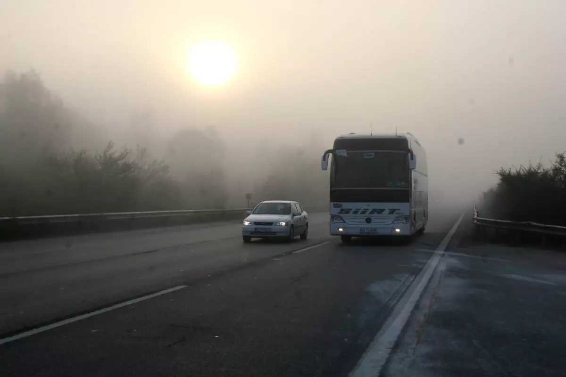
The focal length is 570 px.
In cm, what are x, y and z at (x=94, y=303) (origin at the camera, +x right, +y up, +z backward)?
(-281, -172, -846)

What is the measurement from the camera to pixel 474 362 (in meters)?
5.62

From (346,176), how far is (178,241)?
6.90 m

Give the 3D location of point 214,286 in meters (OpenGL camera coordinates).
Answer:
(-1.23, -1.77, -10.25)

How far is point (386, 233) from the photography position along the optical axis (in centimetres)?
1906

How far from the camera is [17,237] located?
2217 cm

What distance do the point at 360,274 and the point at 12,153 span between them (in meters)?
41.8

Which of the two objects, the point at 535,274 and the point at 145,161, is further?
the point at 145,161

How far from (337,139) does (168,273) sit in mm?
9534

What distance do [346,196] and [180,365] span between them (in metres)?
14.4

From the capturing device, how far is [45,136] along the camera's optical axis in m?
50.0

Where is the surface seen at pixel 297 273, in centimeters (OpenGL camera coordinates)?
(31, -183, -1218)

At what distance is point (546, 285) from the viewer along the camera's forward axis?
35.7 ft

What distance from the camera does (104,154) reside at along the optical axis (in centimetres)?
4703

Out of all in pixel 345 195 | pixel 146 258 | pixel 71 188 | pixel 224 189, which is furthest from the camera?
pixel 224 189

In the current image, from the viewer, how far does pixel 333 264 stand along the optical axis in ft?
46.2

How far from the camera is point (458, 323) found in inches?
292

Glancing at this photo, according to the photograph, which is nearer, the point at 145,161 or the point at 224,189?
the point at 145,161

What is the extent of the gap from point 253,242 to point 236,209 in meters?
25.2

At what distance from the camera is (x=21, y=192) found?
41188mm

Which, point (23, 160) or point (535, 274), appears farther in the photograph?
point (23, 160)

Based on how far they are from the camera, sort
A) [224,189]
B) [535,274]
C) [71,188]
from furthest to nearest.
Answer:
[224,189] > [71,188] > [535,274]

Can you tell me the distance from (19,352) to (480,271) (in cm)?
1025
